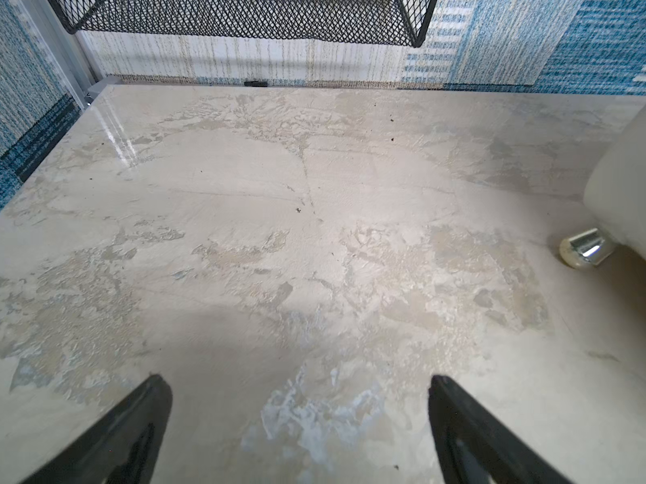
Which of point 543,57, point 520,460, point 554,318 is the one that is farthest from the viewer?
point 543,57

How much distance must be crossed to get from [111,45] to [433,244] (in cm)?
44.9

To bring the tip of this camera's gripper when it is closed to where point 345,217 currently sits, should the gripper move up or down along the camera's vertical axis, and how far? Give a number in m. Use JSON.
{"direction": "up", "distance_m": 0.068}

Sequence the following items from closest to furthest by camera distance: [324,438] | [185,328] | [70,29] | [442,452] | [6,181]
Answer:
[442,452]
[324,438]
[185,328]
[6,181]
[70,29]

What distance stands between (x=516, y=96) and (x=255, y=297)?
1.370 feet

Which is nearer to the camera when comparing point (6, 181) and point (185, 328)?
point (185, 328)

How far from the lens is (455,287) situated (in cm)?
19.9

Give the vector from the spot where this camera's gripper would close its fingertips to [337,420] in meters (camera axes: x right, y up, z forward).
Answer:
(0.015, -0.041, 0.051)

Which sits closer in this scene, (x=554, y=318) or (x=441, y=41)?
(x=554, y=318)

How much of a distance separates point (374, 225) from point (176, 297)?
0.514ft

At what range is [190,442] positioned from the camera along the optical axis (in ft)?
0.440

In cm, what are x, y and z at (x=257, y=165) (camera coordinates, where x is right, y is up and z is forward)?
(-6.4, 6.9, 25.6)

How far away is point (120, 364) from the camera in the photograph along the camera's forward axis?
15.0 cm

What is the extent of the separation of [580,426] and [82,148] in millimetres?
429

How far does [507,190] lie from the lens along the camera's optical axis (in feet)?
0.863

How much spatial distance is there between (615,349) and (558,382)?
0.050 meters

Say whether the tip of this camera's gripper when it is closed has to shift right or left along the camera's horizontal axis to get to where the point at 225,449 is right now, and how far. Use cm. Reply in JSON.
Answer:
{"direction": "left", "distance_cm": 4.1}

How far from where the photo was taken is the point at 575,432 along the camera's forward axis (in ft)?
0.513

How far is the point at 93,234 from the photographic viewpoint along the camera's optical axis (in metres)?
0.196

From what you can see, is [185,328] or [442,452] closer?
[442,452]

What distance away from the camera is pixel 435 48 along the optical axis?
1.210ft

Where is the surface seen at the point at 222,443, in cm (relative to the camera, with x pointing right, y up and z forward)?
(-5.1, -9.5, 13.6)

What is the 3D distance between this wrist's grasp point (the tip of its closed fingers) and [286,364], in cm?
6.8

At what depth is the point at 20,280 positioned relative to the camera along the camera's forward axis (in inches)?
6.70

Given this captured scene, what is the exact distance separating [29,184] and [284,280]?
0.247m

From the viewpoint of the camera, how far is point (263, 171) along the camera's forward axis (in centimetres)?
25.2

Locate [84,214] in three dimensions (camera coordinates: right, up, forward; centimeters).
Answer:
(-19.5, 2.1, 20.6)
